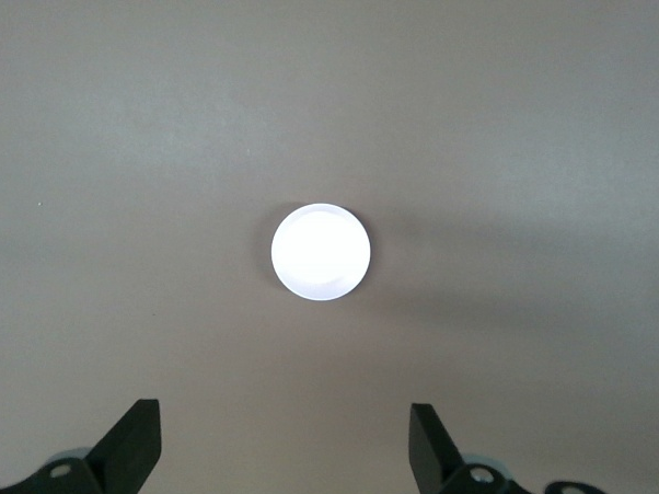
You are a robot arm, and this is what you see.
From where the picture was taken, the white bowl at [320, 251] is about 55.3 centimeters away.
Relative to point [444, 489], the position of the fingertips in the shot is higher.
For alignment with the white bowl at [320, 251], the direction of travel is right.
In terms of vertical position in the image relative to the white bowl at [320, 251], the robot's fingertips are further down.
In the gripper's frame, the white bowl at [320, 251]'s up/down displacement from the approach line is 4.9 centimeters up.
